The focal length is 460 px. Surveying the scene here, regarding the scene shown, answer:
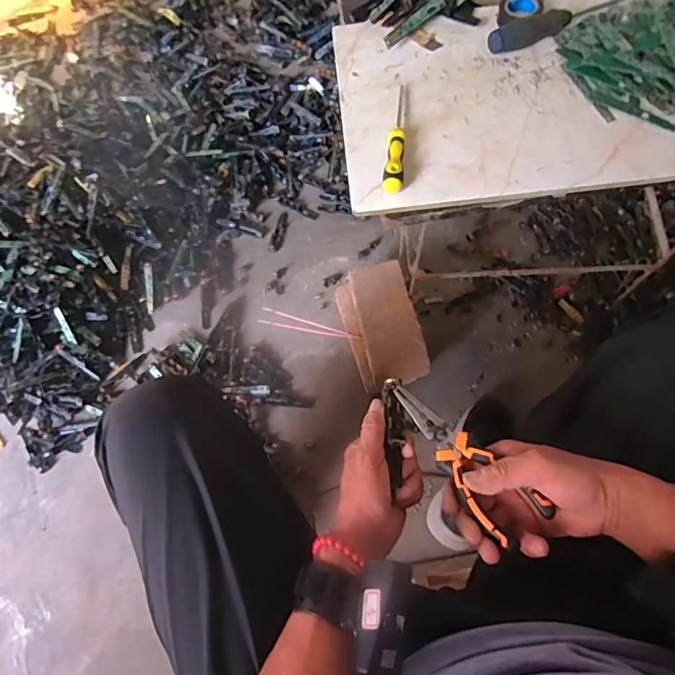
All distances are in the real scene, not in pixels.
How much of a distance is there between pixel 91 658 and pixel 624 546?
79.7 cm

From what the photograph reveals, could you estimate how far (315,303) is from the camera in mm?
936

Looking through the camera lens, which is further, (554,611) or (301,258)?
(301,258)

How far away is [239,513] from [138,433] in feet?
0.35

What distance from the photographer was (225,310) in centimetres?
94.2

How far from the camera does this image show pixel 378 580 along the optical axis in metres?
0.33

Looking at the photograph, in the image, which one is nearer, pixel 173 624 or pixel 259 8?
pixel 173 624

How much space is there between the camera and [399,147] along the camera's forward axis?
0.50 m

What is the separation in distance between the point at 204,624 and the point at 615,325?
79.6 centimetres

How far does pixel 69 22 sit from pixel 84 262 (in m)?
0.77

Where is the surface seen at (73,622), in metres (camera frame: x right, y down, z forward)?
(-0.425, 0.458, 0.742)

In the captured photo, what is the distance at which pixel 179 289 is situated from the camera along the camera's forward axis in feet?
3.12

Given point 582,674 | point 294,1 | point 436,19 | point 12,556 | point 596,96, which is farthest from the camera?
point 294,1

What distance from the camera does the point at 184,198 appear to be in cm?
96.5

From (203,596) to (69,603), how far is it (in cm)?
58.3

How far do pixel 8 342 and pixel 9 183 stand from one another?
0.29 meters

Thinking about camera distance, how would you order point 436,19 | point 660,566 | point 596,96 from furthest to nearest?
point 436,19, point 596,96, point 660,566

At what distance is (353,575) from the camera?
348 mm

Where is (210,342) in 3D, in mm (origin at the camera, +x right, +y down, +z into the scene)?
(-249, 11, 905)

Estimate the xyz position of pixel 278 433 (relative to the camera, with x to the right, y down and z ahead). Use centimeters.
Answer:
(-10.9, 17.6, 84.3)

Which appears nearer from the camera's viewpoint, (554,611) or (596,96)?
(554,611)

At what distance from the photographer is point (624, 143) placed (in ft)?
1.63

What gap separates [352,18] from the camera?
0.61 metres
